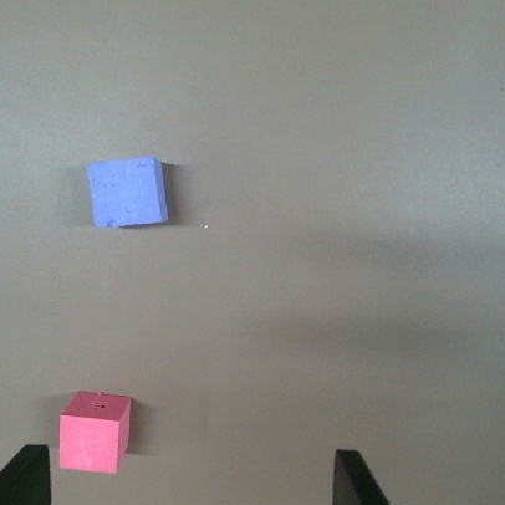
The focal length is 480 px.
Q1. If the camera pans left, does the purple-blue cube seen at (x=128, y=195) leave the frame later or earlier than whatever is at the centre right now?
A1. later

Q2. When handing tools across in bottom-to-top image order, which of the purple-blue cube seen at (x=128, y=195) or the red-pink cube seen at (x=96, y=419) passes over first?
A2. the red-pink cube

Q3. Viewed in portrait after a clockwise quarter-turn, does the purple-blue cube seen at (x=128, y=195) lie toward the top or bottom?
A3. top

